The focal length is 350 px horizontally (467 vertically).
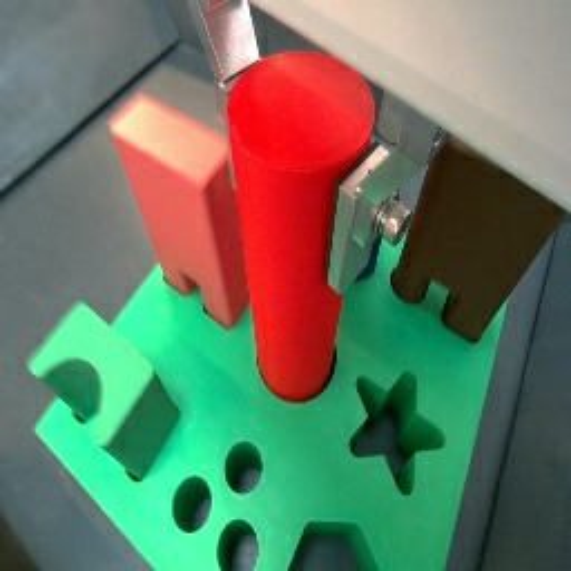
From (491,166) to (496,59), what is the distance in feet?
0.383

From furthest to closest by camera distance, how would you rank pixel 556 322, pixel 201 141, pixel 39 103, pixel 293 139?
pixel 39 103
pixel 556 322
pixel 201 141
pixel 293 139

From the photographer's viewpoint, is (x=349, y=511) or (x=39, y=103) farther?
(x=39, y=103)

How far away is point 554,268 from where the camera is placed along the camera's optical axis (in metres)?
0.298

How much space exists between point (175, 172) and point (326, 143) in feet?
0.273

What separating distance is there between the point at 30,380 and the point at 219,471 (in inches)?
7.49

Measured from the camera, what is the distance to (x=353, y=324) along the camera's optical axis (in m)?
0.238

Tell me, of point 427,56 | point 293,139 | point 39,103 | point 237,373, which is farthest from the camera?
point 39,103

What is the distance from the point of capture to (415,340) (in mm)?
232

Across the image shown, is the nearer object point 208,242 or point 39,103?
point 208,242

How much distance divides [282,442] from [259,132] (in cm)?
14.2

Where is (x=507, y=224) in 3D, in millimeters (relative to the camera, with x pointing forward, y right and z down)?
(171, 113, -23)

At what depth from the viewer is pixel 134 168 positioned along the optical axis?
0.185 metres

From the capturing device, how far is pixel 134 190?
0.660 ft

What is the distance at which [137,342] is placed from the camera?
0.237 meters

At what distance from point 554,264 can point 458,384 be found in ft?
0.539

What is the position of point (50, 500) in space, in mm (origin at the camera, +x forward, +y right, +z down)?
(243, -162, 114)

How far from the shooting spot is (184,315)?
0.805ft

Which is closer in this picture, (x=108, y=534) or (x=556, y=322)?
(x=108, y=534)

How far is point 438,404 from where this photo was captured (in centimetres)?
21.2

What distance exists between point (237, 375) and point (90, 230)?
0.223 meters

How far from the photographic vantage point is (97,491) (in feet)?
0.647

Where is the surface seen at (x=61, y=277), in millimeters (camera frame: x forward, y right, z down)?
(326, -206, -5)
